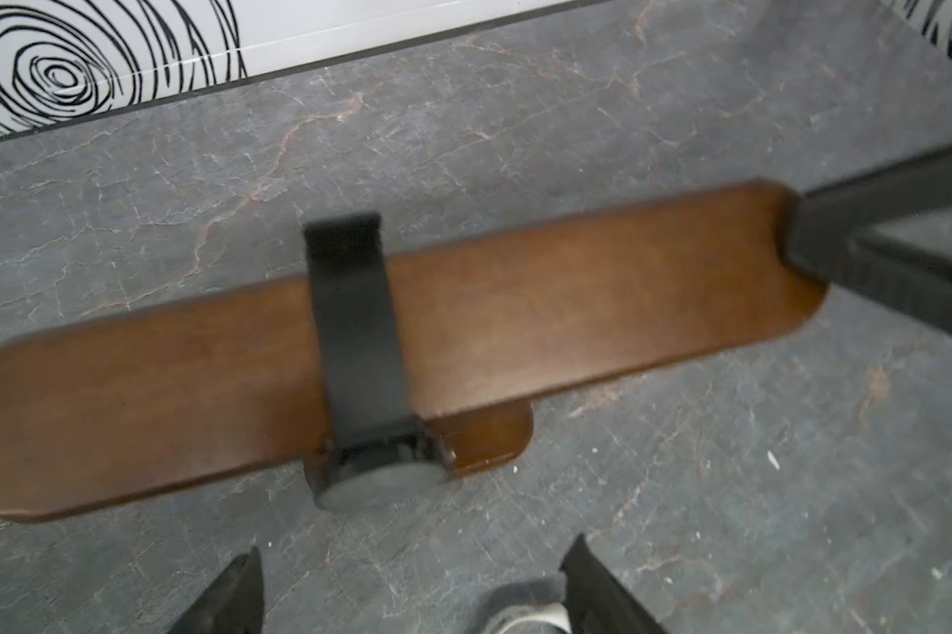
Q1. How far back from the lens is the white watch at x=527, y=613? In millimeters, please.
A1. Roughly 214 millimetres from the viewpoint.

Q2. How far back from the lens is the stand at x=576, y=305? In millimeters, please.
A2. Roughly 128 millimetres from the viewpoint.

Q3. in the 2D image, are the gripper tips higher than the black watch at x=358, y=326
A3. No.

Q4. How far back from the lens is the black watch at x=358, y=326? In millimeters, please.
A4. Roughly 119 millimetres from the viewpoint.

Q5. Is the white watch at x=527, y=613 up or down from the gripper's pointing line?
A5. Go down.

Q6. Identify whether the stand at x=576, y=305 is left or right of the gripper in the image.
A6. The stand at x=576, y=305? right.

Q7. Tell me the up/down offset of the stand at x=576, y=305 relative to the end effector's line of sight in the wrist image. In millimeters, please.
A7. Move 32 millimetres up.

